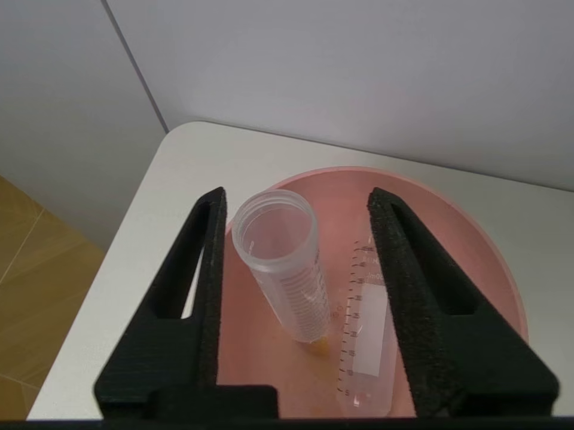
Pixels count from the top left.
[request] Tell me the distance from the camera to the spot at column 274, row 109. Give it in cm. Answer in a sentence.
[reply] From the viewpoint of this photo, the spot at column 274, row 109 is 29.0 cm away.
[request] Give an estimate of the distance between the spot at column 532, row 346 and the spot at column 112, row 69. Give it in cm. Answer in a sentence.
[reply] In the real scene, the spot at column 532, row 346 and the spot at column 112, row 69 are separated by 34.6 cm, point to point.
[request] whats closer to the camera the spot at column 112, row 69 or the spot at column 94, row 254
Answer in a sentence.
[reply] Comparing how far the spot at column 112, row 69 and the spot at column 94, row 254 are from the camera, the nearer is the spot at column 112, row 69.
[request] How far is the spot at column 532, row 346 from where the picture was taken? Give it in cm. Answer in a sentence.
[reply] The camera is separated from the spot at column 532, row 346 by 24.6 cm.
